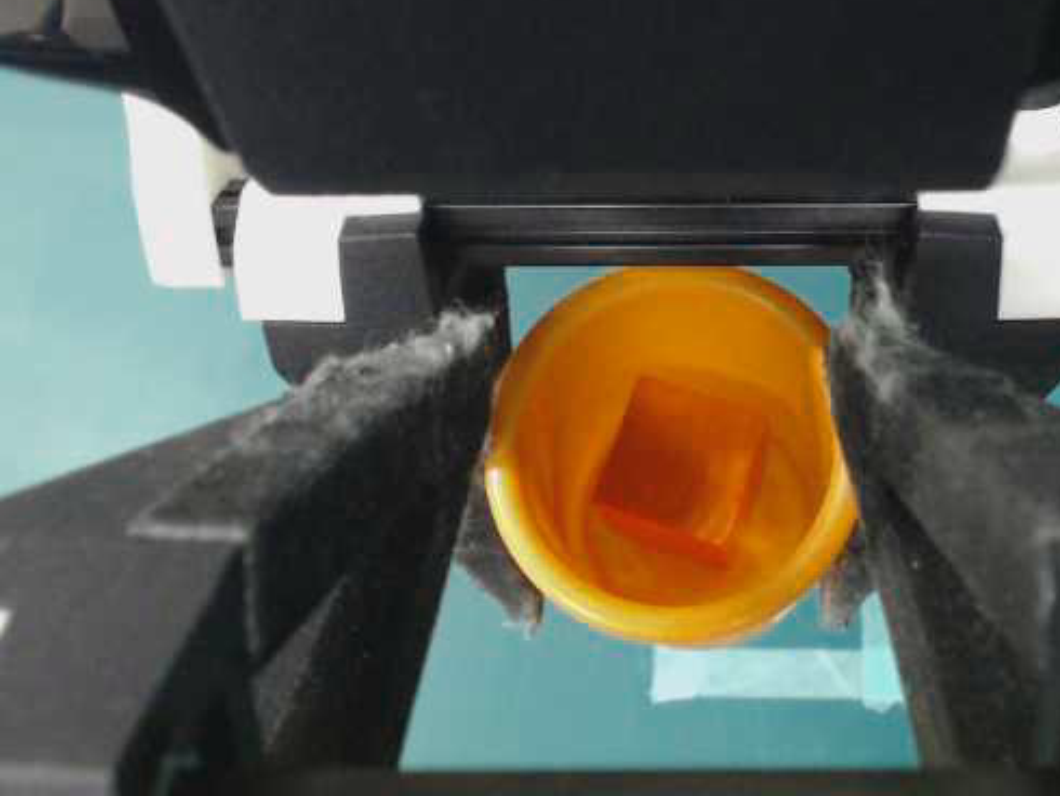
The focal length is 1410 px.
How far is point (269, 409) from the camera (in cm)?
11.7
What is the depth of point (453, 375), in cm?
13.7
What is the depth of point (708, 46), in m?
0.084
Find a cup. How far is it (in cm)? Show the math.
Position in the image: (665, 453)
Opposite edges: (671, 269), (671, 645)
Size in pixels = 645 - 269 = 376 px
Actual size ≈ 4.3 cm
Depth = focal length · actual size / size in pixels = 1410 · 4.3 / 376 = 16.1 cm
